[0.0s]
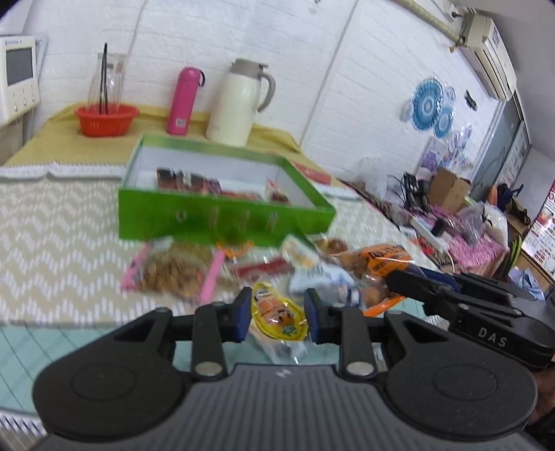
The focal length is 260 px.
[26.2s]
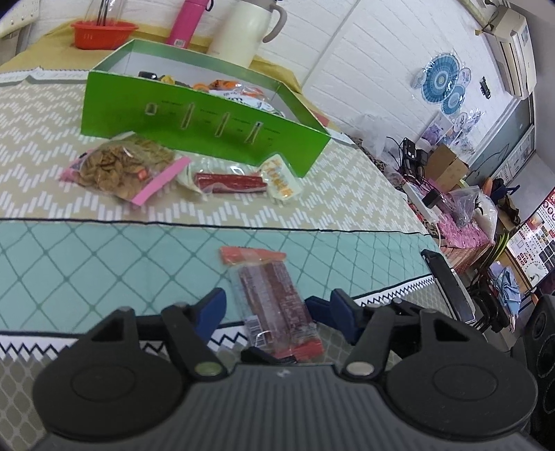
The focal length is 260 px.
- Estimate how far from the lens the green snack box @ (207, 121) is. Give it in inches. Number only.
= 9.1
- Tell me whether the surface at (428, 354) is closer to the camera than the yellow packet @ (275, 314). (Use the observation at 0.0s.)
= Yes
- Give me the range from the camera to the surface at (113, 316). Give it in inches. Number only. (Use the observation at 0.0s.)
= 7.0
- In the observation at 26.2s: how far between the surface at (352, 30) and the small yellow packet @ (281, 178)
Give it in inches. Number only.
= 32.1
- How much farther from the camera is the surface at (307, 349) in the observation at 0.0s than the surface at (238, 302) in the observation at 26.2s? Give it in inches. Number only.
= 2.4
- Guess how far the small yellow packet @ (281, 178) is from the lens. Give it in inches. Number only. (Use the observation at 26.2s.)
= 10.6
